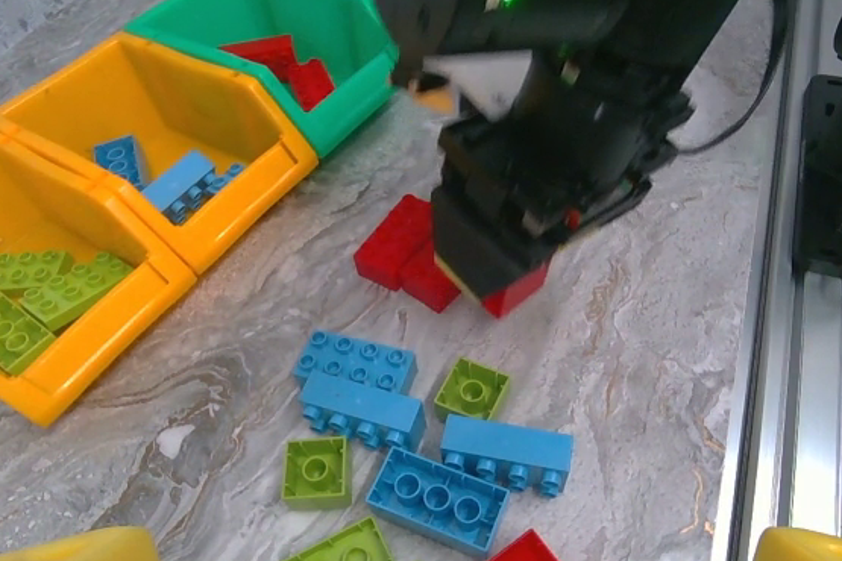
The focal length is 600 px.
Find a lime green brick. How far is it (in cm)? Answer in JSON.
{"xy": [472, 391], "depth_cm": 32.7}
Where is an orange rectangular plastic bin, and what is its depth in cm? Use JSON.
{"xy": [131, 87], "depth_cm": 45.3}
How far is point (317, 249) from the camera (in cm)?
41.1
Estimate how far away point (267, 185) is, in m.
0.397
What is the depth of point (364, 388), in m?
0.314
